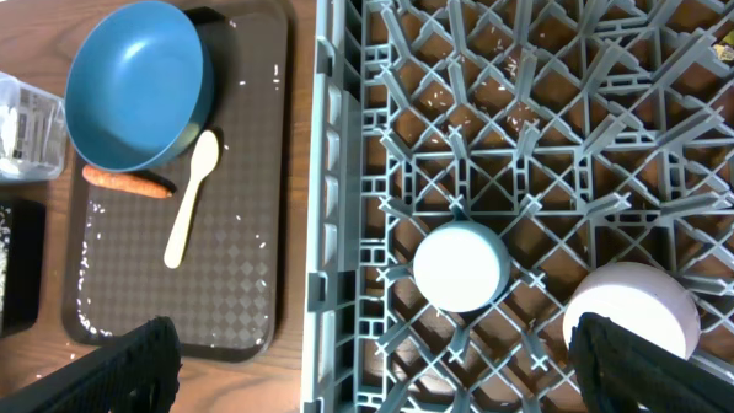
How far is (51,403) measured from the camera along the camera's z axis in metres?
0.060

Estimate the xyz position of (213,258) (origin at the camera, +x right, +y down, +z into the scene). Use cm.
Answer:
(-17.1, 5.8, 44.4)

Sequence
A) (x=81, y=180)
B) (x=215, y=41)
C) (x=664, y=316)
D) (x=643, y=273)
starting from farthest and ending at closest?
(x=81, y=180) → (x=215, y=41) → (x=643, y=273) → (x=664, y=316)

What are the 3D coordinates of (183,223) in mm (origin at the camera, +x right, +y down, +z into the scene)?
(-207, 19, 449)

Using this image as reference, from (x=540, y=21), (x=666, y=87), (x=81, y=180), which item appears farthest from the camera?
(x=81, y=180)

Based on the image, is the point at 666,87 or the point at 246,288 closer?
the point at 666,87

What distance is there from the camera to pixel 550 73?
35.7cm

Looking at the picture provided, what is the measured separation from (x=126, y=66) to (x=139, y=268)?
25.2cm

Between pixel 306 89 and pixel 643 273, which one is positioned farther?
pixel 306 89

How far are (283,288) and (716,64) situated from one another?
429 mm

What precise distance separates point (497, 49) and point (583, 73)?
0.260 feet

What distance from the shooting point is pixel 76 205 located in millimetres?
513

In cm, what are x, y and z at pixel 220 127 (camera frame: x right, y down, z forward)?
(-16.9, -9.2, 46.1)

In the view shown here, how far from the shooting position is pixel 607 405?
3.04 inches

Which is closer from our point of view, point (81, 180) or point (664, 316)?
point (664, 316)

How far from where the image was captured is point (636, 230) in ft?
1.055

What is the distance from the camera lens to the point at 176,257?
45.0 centimetres

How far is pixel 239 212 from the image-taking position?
0.440 m

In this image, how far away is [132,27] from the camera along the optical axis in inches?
18.69

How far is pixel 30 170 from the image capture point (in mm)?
498

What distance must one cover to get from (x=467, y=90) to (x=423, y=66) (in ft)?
0.157

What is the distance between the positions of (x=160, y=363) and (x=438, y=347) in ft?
1.030

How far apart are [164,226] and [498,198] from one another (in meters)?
0.376
